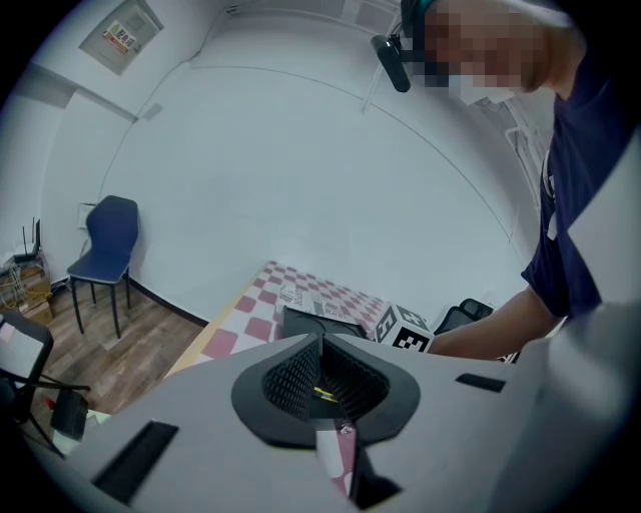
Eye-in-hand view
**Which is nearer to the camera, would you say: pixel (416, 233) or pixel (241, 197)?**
Looking at pixel (416, 233) and pixel (241, 197), what sits nearer the lens is pixel (241, 197).

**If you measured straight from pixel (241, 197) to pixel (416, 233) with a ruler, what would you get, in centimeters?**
The distance from pixel (241, 197) to pixel (416, 233) is 129 centimetres.

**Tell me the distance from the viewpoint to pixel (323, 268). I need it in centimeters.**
Looking through the camera, pixel (323, 268) is about 104 centimetres away.

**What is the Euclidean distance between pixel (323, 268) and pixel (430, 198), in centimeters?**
The distance of pixel (323, 268) from pixel (430, 198) is about 102 centimetres.

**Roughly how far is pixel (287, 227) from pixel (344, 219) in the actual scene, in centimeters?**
Measured in 3D, the distance from pixel (287, 227) to pixel (344, 219) is 37 centimetres.

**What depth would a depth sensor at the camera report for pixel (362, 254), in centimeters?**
From the lens, pixel (362, 254) is about 105 centimetres away.

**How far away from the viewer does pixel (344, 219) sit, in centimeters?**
Relative to the camera, pixel (344, 219) sits at a depth of 99 centimetres.

